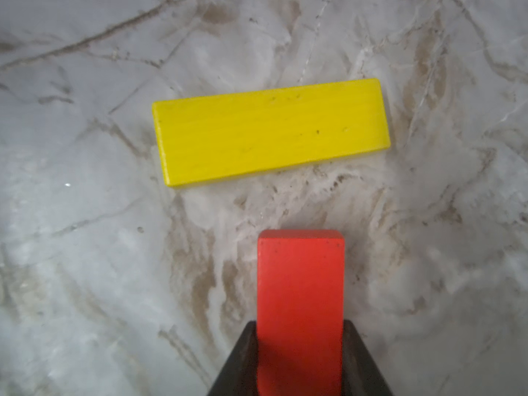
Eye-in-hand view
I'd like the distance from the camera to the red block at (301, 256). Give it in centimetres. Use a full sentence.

The red block at (301, 256) sits 8cm from the camera.

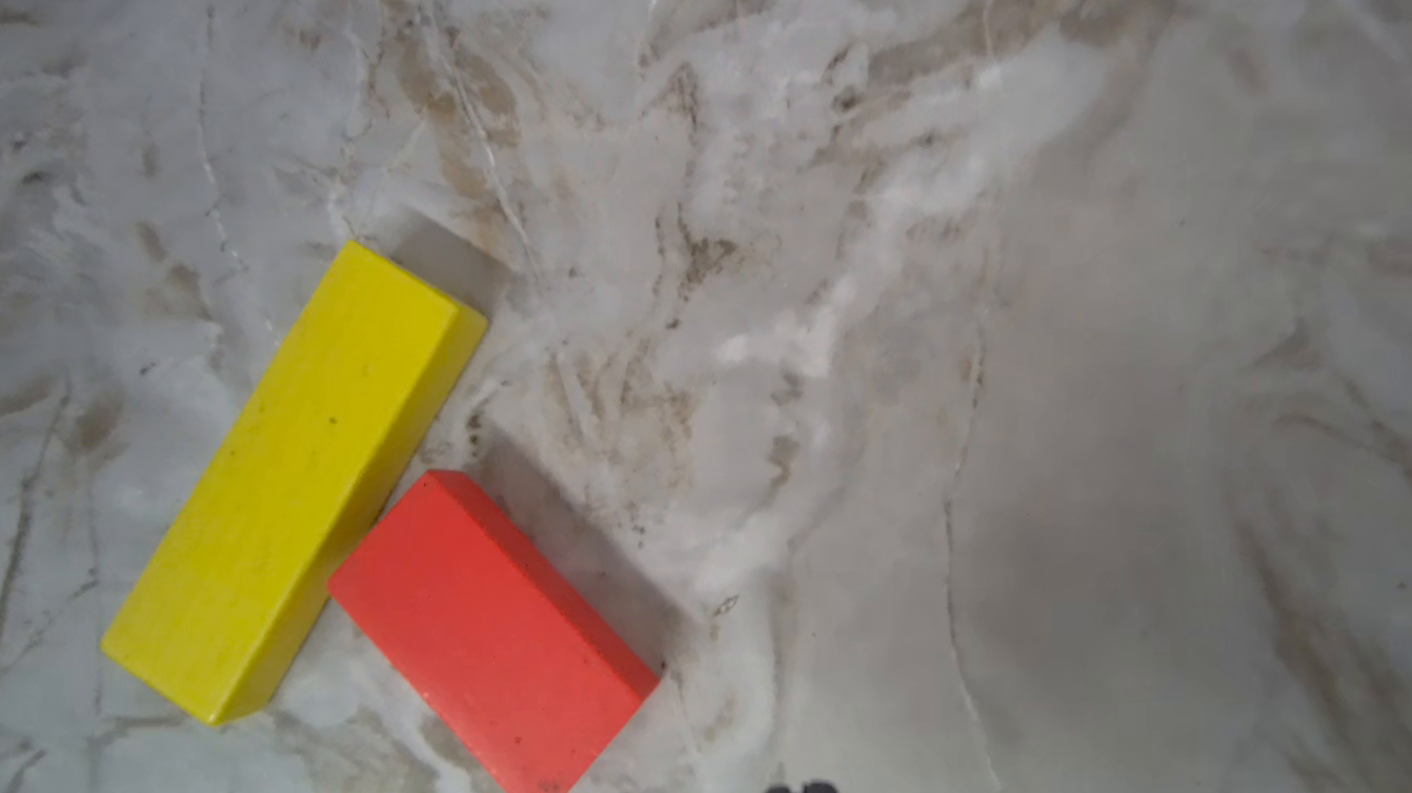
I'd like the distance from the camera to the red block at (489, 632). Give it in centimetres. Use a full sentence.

The red block at (489, 632) sits 14cm from the camera.

